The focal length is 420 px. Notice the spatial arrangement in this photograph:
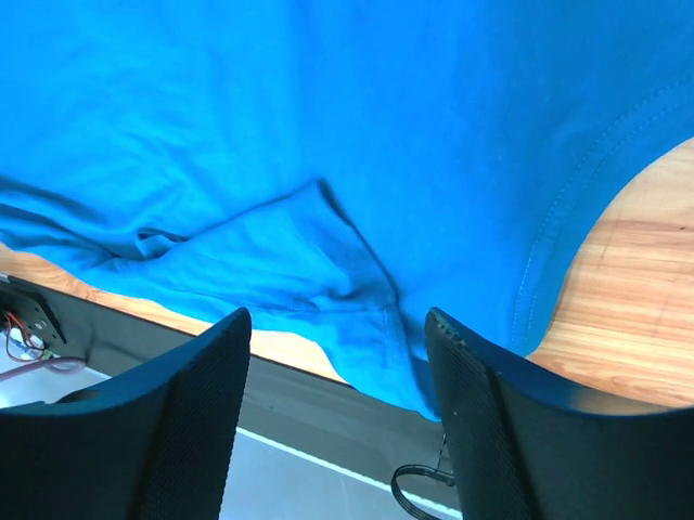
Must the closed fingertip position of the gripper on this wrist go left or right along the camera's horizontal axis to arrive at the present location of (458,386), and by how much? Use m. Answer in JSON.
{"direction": "right", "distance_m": 0.031}

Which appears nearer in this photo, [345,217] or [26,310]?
[345,217]

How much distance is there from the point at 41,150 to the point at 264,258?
18.1cm

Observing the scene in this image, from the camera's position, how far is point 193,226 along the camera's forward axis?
0.890 feet

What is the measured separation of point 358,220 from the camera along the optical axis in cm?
21.6

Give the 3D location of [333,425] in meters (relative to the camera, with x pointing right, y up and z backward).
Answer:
(-0.007, -0.138, -0.346)

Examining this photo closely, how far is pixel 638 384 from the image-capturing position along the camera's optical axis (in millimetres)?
209

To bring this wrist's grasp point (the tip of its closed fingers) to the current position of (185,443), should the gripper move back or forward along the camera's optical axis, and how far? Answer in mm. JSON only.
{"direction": "back", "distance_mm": 64}

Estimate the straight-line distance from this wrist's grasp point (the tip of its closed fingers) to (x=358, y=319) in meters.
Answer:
0.086

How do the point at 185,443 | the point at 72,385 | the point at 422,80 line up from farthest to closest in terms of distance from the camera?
the point at 72,385, the point at 422,80, the point at 185,443

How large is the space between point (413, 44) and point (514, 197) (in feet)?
0.245

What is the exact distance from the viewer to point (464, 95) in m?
0.162

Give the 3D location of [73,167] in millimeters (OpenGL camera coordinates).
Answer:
(-184, 62, -285)

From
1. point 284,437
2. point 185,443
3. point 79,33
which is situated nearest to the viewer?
point 185,443

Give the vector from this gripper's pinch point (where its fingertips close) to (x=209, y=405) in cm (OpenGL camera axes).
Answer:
(-3.1, -1.5, 4.9)

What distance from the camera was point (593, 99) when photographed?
0.146 meters

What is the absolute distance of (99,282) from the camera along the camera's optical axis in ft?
1.005

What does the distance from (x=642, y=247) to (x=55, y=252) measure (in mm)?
390

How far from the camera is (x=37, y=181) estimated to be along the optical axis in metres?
0.310

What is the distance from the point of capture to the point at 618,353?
203mm

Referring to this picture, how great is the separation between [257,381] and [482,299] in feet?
0.714

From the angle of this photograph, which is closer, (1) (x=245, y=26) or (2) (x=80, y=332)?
(1) (x=245, y=26)

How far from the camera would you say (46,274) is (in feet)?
1.339

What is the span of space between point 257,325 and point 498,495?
0.698 ft

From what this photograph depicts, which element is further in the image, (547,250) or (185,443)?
(547,250)

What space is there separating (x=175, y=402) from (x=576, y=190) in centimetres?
16.2

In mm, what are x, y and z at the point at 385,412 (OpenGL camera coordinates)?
(32, -114, -309)
